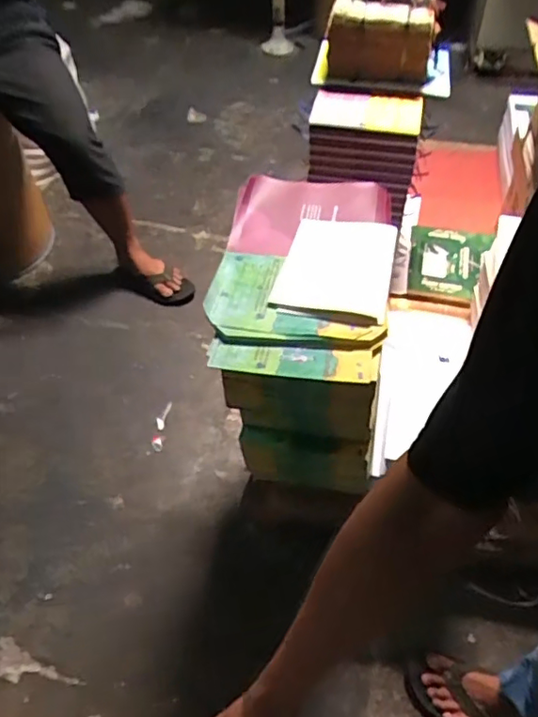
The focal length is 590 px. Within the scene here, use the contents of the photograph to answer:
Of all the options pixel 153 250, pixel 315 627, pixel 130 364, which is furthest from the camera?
pixel 153 250

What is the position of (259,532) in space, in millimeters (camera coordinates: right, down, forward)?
(-21, 368, 1251)

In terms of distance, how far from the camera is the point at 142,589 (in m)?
1.298

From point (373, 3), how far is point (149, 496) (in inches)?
47.47

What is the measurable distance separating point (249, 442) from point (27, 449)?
717 mm

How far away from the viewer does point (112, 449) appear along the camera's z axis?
1475mm

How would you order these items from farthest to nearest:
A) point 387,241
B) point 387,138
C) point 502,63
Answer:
point 502,63 > point 387,138 > point 387,241

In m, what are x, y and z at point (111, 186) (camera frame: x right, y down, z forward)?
(-0.459, -0.502, 1.692)

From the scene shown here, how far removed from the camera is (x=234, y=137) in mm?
2438

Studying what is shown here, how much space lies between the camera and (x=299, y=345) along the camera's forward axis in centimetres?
87.4

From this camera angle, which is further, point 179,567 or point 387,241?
point 179,567

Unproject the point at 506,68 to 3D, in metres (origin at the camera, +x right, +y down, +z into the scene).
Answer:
(1.031, -1.262, 2.495)

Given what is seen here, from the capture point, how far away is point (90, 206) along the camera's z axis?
162.2cm

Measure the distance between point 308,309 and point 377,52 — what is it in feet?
2.282

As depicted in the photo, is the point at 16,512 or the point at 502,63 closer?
the point at 16,512

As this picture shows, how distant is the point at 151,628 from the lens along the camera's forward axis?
49.72 inches

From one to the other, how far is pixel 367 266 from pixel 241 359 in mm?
277

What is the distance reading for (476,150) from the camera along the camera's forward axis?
195.1 cm

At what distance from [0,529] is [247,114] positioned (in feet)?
6.175

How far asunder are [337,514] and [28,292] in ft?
3.989

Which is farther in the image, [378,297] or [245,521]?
[245,521]

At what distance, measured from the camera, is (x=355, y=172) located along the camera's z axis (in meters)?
1.277

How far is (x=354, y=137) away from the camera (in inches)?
49.62
